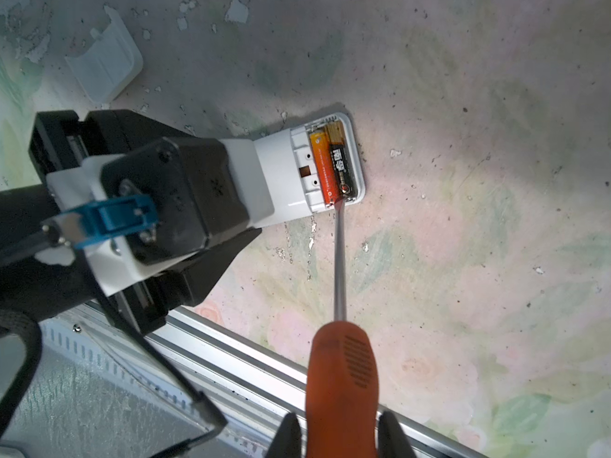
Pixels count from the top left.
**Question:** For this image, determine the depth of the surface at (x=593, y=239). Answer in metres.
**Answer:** 0.167 m

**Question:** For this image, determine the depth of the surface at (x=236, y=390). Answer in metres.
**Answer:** 0.307 m

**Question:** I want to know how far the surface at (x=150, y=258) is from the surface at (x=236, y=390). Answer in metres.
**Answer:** 0.246 m

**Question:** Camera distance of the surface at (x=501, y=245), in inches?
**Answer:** 7.3 in

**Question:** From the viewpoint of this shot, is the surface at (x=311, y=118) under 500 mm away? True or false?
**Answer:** true

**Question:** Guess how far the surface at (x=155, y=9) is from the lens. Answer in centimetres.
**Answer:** 23.1 cm

